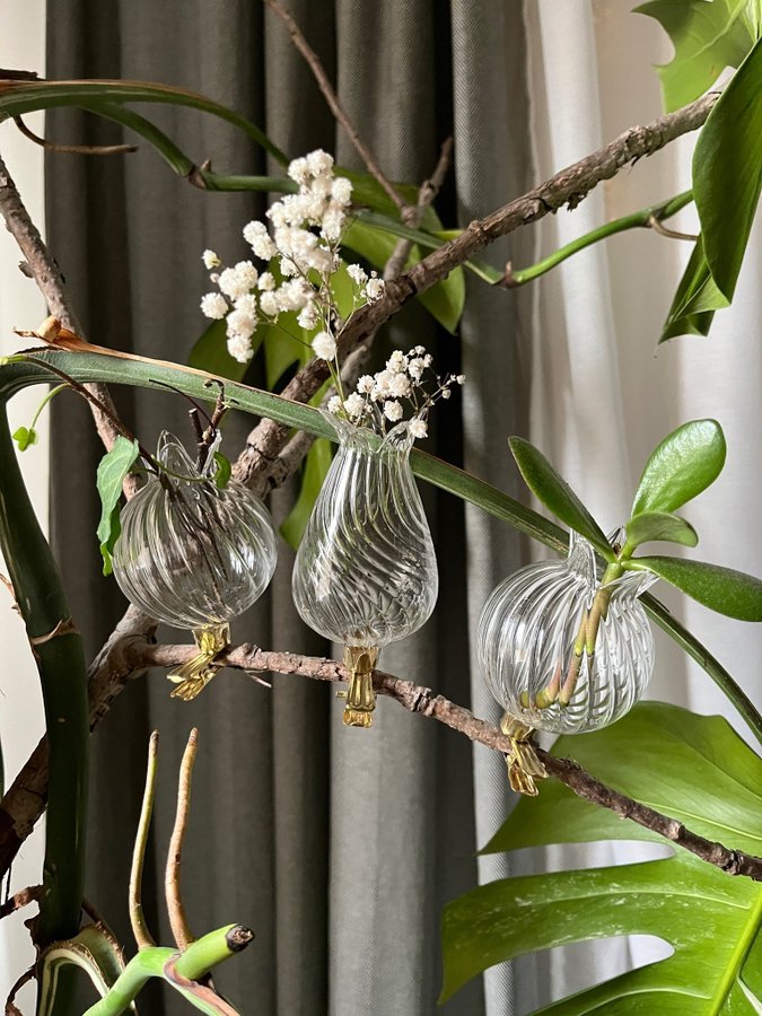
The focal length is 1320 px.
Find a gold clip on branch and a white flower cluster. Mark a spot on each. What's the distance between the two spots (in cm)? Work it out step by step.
Gold clip on branch: at (522, 758), depth ≈ 50.8 cm
White flower cluster: at (294, 262), depth ≈ 51.1 cm
Gap in the image plane ≈ 21.1 cm
Depth gap = 51.1 − 50.8 = 0.3 cm
Total distance = √(gap in the image plane² + depth gap²) = √(21.1² + 0.3²) = 21.1 cm
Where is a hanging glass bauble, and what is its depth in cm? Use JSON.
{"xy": [367, 555], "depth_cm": 51.4}
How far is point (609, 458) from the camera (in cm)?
75.6
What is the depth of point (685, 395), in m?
0.766
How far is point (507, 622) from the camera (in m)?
0.517
